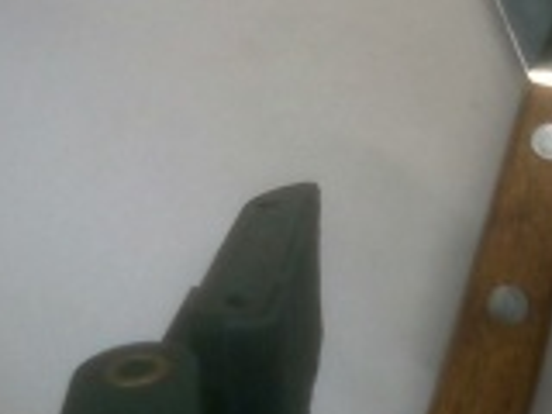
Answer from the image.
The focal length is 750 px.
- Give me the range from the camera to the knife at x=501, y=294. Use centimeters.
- 11.1cm
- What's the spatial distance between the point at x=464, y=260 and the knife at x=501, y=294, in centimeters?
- 2.2cm
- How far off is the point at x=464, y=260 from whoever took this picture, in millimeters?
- 132mm
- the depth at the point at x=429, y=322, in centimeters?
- 13.0cm
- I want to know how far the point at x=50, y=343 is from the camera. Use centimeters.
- 14.6cm
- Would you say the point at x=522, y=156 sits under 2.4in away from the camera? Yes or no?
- no
